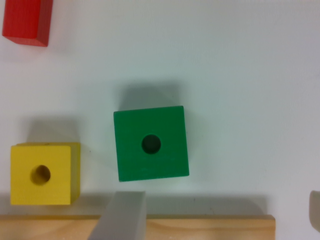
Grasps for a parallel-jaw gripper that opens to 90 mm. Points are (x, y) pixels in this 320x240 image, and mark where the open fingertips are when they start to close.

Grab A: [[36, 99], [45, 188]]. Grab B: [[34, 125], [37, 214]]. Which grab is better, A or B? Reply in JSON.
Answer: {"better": "B", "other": "finger_hits_object"}

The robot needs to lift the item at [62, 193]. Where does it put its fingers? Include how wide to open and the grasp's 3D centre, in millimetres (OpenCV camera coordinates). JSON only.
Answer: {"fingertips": [[9, 169], [92, 169]], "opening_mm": 70, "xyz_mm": [-94, 43, 265]}

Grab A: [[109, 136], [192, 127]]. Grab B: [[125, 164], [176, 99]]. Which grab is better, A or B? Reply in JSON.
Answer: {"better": "A", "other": "finger_hits_object"}

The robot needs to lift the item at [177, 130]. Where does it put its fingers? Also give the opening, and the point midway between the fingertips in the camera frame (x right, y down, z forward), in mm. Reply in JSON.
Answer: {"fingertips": [[105, 145], [197, 137]], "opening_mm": 80, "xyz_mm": [-8, 19, 266]}

